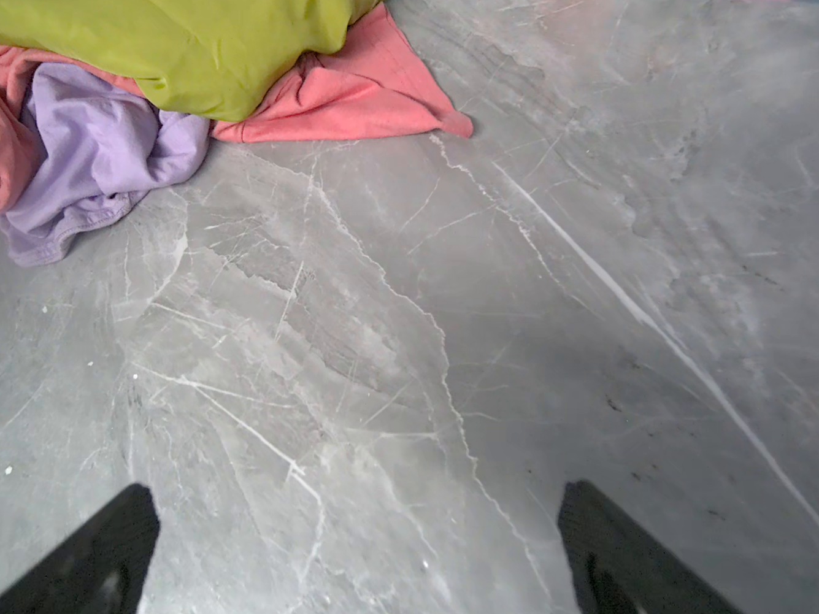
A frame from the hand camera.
Input: Compute the up-down displacement of the fabric @ (191, 2) from the gripper's pointing axis in the gripper frame. Round it.
Output: 11 cm up
Input: Is the fingertip distance to the lavender cloth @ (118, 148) shorter than 20 cm? Yes or no?
Output: no
Input: What is the lateral distance, with direction, from the gripper tips to the fabric @ (191, 2)? Round it.
Output: 11 cm left
Input: remaining fingertip advance to the fabric @ (191, 2)? Round it.
Output: 26 cm
